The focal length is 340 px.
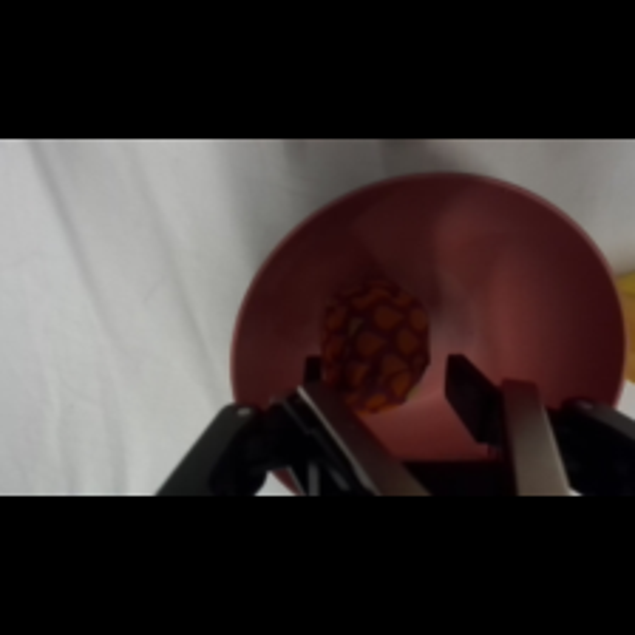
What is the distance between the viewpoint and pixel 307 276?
0.18m

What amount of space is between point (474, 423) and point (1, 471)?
0.33 m

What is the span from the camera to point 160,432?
238 millimetres

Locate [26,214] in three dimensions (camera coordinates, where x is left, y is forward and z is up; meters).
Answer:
(0.171, 0.201, 0.063)

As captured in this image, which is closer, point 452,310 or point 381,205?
point 381,205

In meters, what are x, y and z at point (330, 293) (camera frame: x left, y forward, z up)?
(-0.007, 0.194, 0.016)

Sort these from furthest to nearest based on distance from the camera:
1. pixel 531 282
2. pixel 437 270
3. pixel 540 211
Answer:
pixel 437 270
pixel 531 282
pixel 540 211

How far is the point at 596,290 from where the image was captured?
148 mm

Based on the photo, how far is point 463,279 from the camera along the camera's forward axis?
0.20 meters

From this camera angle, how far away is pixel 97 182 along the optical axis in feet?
0.64

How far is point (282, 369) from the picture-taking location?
184 mm

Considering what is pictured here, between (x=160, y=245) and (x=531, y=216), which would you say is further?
(x=160, y=245)

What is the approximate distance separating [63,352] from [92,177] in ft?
0.37

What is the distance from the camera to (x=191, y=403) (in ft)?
0.76

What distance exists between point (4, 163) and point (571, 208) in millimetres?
315

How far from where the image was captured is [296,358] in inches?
7.64

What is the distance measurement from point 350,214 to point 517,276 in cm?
9.4

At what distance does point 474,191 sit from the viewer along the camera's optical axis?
0.14 metres

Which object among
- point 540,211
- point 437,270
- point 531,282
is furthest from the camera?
point 437,270

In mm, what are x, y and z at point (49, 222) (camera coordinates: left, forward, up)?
(158, 202, 59)

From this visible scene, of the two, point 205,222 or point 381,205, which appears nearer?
point 381,205

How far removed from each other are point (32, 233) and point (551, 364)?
0.993 feet
